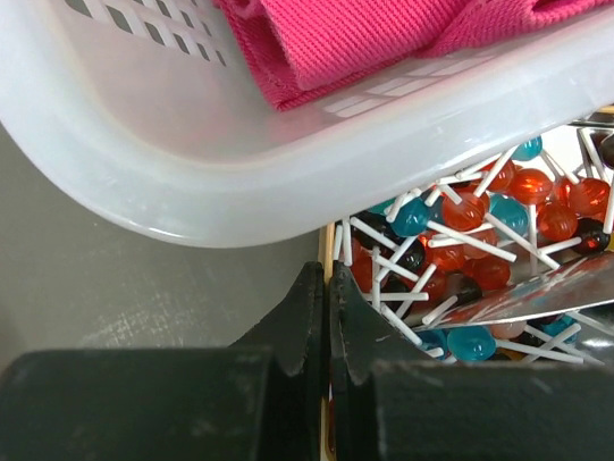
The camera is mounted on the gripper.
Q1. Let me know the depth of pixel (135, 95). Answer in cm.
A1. 8.0 centimetres

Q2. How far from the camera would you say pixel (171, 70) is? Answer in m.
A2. 0.103 metres

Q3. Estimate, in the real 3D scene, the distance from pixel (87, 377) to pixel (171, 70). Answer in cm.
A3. 8.6 centimetres

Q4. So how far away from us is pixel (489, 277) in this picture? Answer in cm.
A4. 16.9 centimetres

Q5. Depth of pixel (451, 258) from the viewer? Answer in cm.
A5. 16.8 centimetres

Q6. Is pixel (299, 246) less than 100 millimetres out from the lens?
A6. Nope

